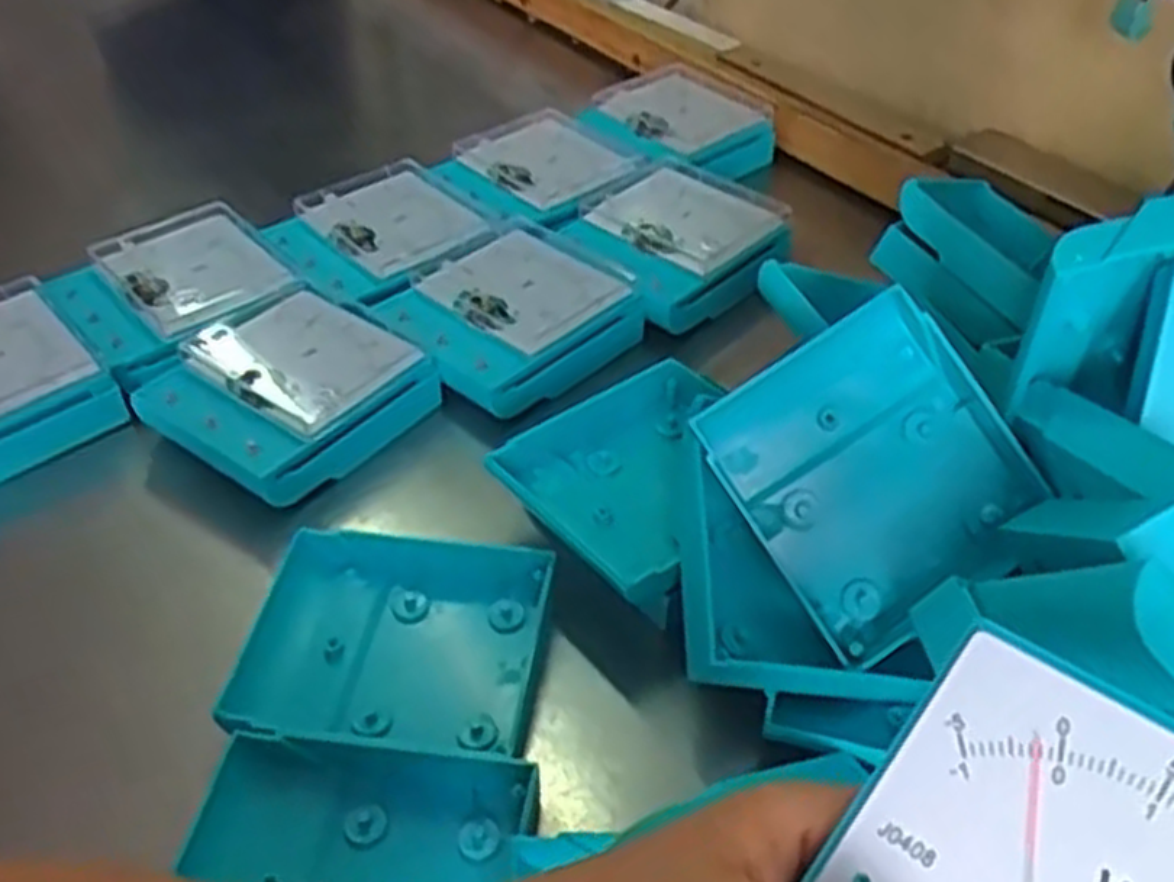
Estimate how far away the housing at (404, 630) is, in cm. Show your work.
Edges: (251, 627), (537, 655)
Real size ≈ 11.8 cm
Size in the image = √((537 - 251)² + (655 - 627)²) = 287 px
Focal length ≈ 1110 px
Distance from the camera = focal length · real size / size in the image = 1110 · 11.8 / 287 = 45.6 cm
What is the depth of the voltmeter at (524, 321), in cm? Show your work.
Edges: (442, 380), (615, 270)
Real size ≈ 11.3 cm
Size in the image = √((615 - 442)² + (380 - 270)²) = 205 px
Distance from the camera = focal length · real size / size in the image = 1110 · 11.3 / 205 = 61.2 cm
